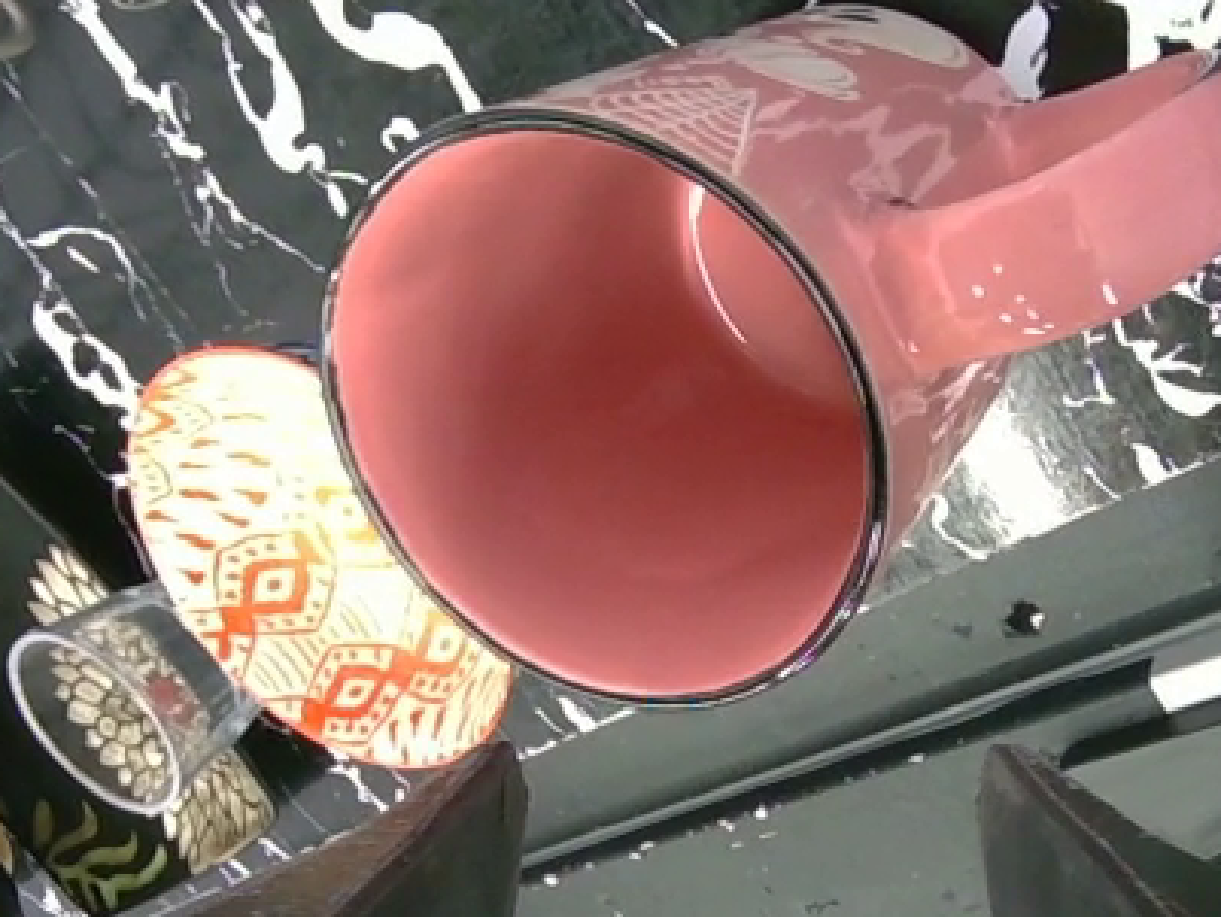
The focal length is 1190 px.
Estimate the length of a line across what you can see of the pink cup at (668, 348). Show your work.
True span ≈ 13.2 cm
Endpoints: (428, 589), (967, 50)
Span in the image = sqrt((967 - 428)^2 + (589 - 50)^2) = 762 px
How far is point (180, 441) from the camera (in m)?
0.29
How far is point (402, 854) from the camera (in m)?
0.10
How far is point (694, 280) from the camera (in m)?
0.26
